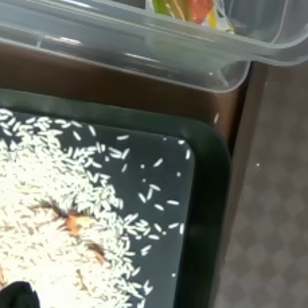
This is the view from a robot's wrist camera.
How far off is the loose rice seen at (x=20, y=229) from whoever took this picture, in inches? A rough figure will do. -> ~10 inches
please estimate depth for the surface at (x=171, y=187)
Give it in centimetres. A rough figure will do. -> ~26 centimetres
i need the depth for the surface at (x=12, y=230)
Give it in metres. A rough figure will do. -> ~0.25 metres
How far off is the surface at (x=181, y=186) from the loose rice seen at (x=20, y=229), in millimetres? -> ~94 millimetres
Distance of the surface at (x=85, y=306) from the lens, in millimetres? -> ~255 millimetres
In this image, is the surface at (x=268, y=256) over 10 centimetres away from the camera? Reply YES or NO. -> YES
